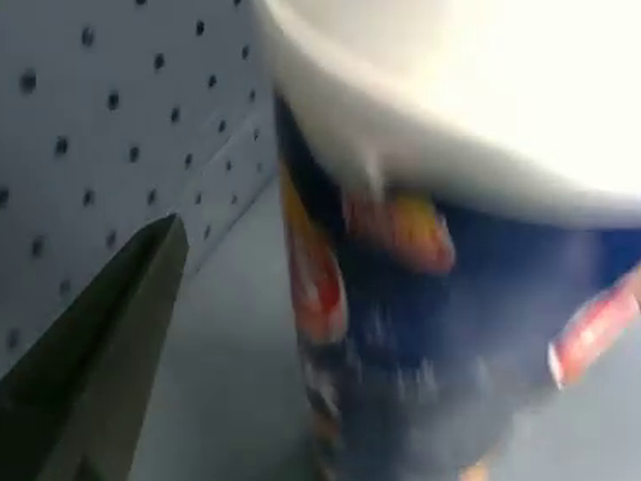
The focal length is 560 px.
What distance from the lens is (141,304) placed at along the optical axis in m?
0.105

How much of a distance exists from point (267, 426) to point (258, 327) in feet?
0.157

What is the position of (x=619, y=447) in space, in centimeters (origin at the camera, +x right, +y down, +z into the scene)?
(12.5, 8.7, 22.2)

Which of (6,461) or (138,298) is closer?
(6,461)

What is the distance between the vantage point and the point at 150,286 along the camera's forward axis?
0.109 metres

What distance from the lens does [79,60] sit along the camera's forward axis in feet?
0.618

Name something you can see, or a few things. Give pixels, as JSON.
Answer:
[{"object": "can", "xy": [437, 322]}]

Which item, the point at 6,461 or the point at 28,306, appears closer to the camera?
the point at 6,461

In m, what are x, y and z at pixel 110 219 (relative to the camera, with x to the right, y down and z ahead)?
(-0.081, -0.008, 0.225)

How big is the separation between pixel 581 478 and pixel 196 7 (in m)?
0.243

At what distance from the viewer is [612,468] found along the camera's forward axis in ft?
0.711

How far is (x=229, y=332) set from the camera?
26.5 cm

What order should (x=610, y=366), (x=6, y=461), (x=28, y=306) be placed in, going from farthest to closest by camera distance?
(x=610, y=366) → (x=28, y=306) → (x=6, y=461)

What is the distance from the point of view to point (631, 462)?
218 millimetres

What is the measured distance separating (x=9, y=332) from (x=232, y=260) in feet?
0.367

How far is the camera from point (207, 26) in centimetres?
24.0

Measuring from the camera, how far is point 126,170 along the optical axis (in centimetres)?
22.4

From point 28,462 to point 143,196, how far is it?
177 mm
